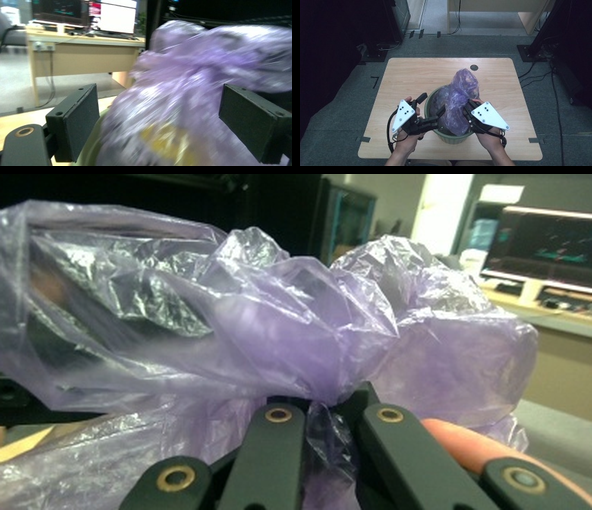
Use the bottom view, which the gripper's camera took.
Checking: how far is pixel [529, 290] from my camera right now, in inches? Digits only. 59.5
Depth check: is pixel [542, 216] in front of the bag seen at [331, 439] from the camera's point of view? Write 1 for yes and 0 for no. 0
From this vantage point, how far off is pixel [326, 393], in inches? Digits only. 3.2
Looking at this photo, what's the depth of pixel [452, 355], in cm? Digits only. 10.0
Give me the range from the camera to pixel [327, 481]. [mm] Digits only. 82
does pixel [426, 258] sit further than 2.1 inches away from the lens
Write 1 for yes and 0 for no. 1
